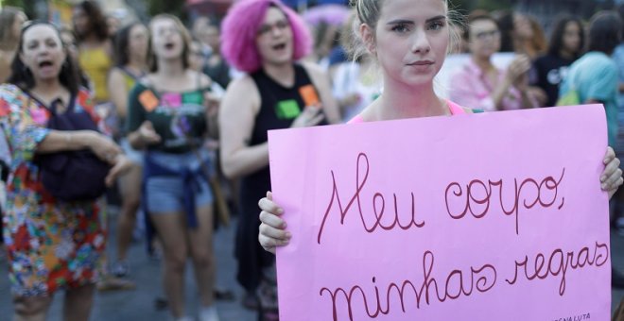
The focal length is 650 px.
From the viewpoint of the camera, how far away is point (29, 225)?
3027 mm

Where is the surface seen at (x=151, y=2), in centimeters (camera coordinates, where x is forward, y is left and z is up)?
(2034, 502, 496)

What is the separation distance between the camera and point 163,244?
12.7ft

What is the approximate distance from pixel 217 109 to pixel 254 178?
1.16 meters

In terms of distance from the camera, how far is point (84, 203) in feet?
10.4

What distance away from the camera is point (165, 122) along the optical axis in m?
3.91

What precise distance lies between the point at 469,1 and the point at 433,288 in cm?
2294

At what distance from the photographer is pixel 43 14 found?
695cm

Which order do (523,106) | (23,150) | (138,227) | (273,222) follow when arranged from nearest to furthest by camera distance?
(273,222) → (23,150) → (523,106) → (138,227)

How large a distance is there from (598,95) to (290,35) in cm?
250

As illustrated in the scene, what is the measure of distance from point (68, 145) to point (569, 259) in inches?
89.2

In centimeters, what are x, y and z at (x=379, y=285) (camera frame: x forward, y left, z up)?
(154, -16, -30)

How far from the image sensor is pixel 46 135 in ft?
9.71

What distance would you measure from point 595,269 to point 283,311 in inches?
32.7

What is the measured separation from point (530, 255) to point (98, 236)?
2301 millimetres

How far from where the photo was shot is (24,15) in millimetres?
3654

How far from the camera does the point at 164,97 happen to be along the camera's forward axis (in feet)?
13.0

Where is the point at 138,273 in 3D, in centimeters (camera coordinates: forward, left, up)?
(529, 141, -92)

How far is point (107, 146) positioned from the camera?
3100mm

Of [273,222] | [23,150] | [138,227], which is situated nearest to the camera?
[273,222]

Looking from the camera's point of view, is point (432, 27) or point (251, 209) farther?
point (251, 209)

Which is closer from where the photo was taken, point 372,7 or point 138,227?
point 372,7

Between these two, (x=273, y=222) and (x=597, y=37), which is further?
(x=597, y=37)
